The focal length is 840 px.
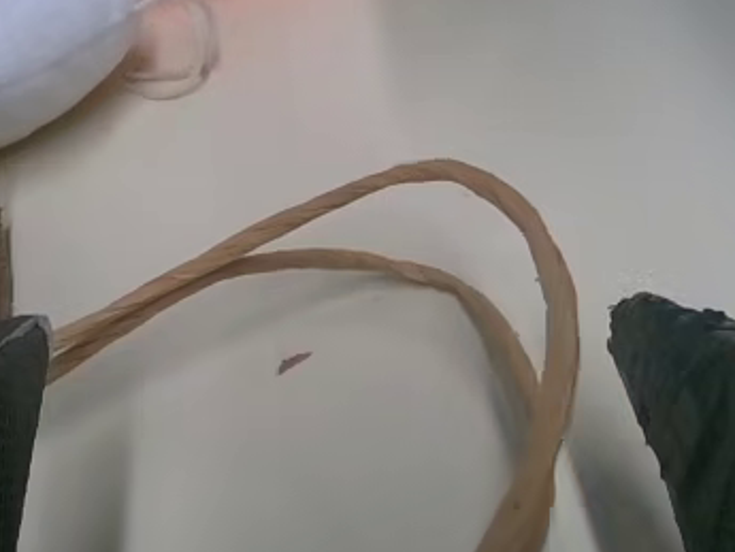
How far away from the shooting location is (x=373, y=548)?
11.8 cm

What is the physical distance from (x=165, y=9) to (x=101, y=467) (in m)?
0.139

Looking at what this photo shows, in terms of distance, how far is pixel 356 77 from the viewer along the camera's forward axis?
191 mm

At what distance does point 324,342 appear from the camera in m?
0.144

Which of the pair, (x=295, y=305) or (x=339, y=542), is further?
(x=295, y=305)

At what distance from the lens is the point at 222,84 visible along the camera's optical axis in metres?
0.202

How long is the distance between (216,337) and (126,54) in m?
0.105

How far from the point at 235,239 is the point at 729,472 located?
100mm

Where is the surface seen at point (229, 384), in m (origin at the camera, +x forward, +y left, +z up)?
(0.142, 0.024, -0.019)

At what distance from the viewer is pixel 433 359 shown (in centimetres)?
13.7

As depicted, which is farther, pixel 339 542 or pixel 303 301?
pixel 303 301

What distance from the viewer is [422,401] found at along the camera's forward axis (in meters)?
0.133

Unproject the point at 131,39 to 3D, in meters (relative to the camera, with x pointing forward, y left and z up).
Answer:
(0.197, 0.057, 0.057)

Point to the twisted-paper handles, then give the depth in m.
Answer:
(501, 337), 0.137 m

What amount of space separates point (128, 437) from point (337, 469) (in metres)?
0.038

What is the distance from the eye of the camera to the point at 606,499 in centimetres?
11.8

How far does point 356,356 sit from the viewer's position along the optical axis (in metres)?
0.140
